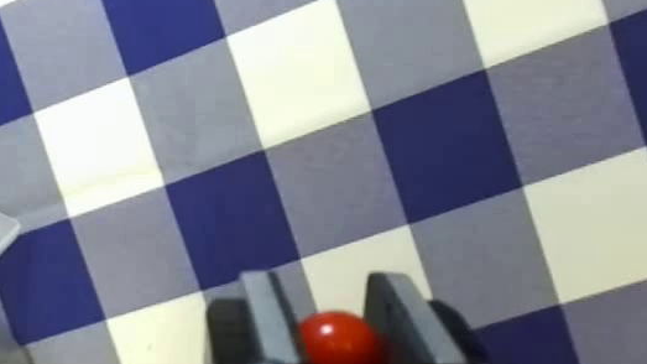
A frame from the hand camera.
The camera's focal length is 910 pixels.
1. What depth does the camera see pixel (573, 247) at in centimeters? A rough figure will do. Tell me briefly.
About 34 centimetres from the camera.
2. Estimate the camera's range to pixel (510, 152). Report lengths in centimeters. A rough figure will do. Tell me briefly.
34 centimetres, roughly.
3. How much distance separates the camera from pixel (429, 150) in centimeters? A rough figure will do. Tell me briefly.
Roughly 34 centimetres from the viewpoint.
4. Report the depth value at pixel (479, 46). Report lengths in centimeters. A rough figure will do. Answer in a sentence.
Its depth is about 33 centimetres.
